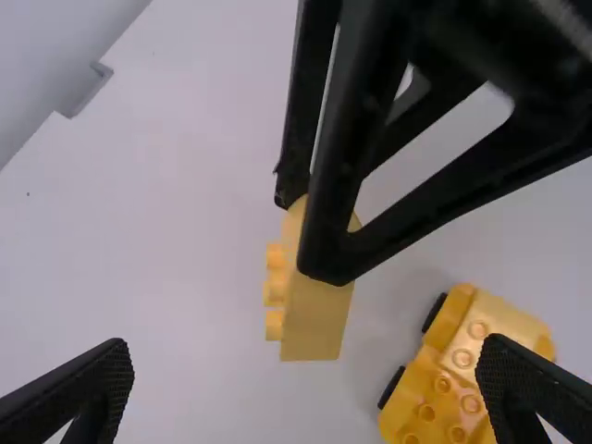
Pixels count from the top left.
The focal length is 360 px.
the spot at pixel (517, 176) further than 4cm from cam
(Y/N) Y
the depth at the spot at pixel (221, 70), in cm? The spot at pixel (221, 70) sits about 32.9cm away.
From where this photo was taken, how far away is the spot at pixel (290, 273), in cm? That's 9.9cm.
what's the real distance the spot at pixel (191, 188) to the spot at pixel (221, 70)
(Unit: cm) I'd say 11.9cm.
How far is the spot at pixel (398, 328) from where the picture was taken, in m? Looks like 0.220m.
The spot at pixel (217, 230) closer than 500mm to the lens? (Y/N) Y
